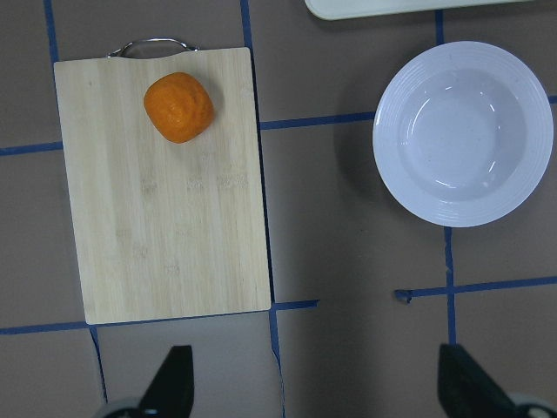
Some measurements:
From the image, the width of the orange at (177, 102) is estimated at 0.068 m.
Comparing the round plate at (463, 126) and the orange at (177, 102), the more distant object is the round plate.
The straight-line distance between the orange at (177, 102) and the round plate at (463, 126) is 0.353 m.
